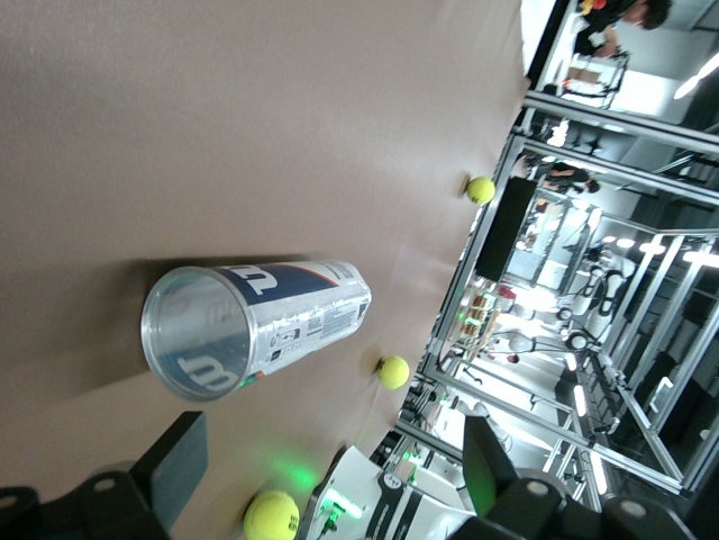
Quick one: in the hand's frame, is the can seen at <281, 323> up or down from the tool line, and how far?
23 mm up
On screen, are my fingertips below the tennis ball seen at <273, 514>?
no
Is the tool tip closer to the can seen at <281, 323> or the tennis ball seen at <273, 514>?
the can
